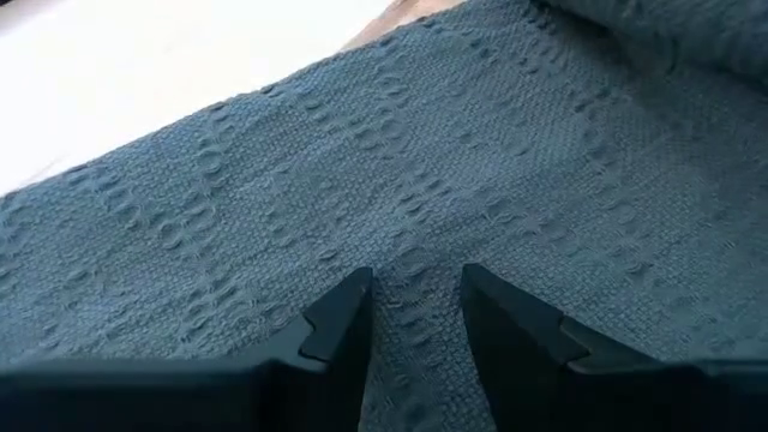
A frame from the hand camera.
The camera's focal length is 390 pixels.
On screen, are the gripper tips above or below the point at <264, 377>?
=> In the camera image, the gripper tips are above the point at <264, 377>.
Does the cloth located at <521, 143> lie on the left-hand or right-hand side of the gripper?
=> Right for the cloth located at <521, 143>.
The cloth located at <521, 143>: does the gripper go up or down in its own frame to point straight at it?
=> Move the gripper up.
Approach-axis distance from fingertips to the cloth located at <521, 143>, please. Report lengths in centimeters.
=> Estimated 3.3 cm.
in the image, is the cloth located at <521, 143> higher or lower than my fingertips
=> The cloth located at <521, 143> is higher in the image.
